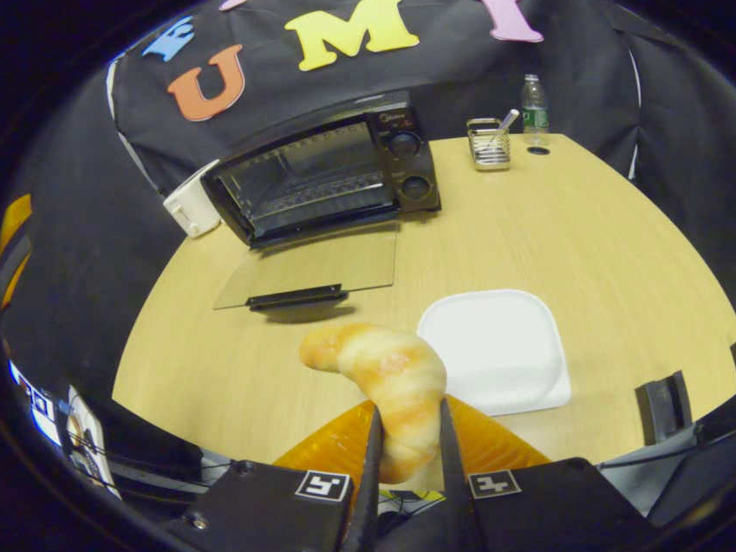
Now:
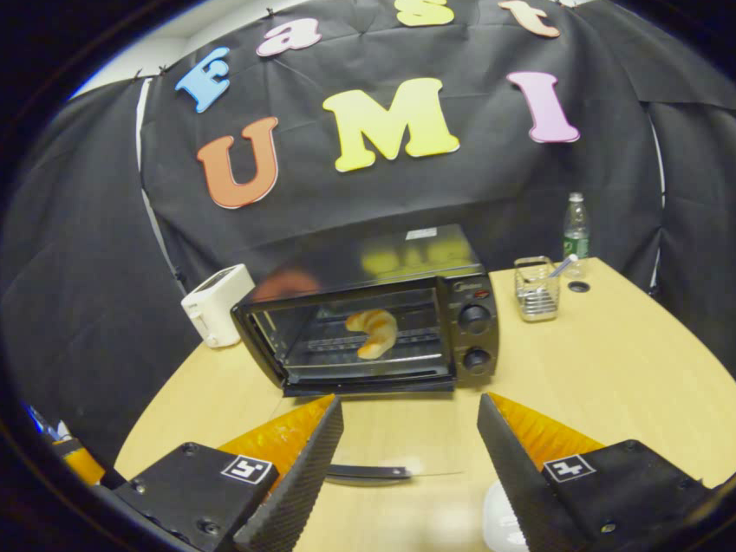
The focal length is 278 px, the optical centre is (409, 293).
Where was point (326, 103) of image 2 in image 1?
[288, 25]
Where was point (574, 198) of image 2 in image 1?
[529, 78]
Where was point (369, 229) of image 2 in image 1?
[329, 108]
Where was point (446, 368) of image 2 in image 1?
[390, 200]
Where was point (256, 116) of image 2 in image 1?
[221, 48]
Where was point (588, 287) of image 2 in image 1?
[548, 152]
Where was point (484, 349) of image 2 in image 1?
[420, 176]
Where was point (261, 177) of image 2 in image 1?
[229, 89]
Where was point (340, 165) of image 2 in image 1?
[303, 66]
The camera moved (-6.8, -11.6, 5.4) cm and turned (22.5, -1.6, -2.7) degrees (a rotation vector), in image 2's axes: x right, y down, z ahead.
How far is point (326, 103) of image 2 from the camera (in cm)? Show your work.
Match in image 1: (288, 25)
Lens distortion: too large to triangulate
Estimated depth ~ 61.4 cm
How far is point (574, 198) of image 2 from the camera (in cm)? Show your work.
Match in image 1: (529, 78)
Lens distortion: too large to triangulate
Estimated depth ~ 53.5 cm
